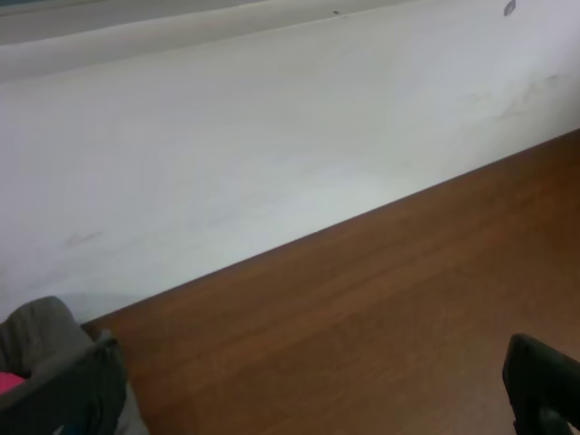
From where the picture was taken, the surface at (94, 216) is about 420 millimetres away.
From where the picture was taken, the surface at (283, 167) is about 491 millimetres away.
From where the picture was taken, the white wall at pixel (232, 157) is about 440 millimetres away.
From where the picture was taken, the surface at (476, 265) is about 617 millimetres away.
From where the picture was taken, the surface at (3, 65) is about 287 millimetres away.
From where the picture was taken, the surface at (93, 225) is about 428 millimetres away.
